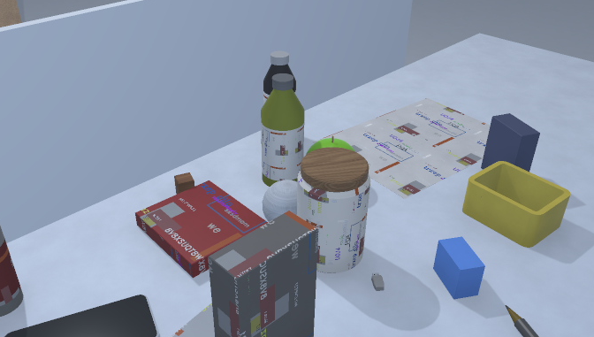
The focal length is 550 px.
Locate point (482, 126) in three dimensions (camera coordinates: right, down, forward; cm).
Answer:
(33.3, -7.5, 100.7)

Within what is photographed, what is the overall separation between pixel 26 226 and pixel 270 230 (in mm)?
677

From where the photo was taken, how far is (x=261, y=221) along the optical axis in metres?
0.724

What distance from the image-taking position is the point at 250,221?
72.4 cm

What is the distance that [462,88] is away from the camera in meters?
1.153

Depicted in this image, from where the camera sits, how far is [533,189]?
778 mm

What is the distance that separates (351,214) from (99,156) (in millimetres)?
588

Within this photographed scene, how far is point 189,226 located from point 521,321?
403 millimetres

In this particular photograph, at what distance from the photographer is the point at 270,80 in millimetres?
887

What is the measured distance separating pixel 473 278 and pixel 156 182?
1.546 ft

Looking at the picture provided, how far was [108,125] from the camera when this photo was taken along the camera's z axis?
100.9cm

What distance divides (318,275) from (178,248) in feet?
0.573

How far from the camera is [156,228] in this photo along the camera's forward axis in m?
0.707

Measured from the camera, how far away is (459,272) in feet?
2.046

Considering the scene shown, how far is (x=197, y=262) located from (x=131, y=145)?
1.577 ft

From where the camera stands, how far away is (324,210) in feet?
2.038

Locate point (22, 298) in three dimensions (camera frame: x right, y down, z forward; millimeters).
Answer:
(-315, 149, 627)

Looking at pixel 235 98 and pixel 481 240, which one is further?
pixel 235 98

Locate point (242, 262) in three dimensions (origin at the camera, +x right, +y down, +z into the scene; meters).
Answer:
(-0.043, 0.074, 0.438)
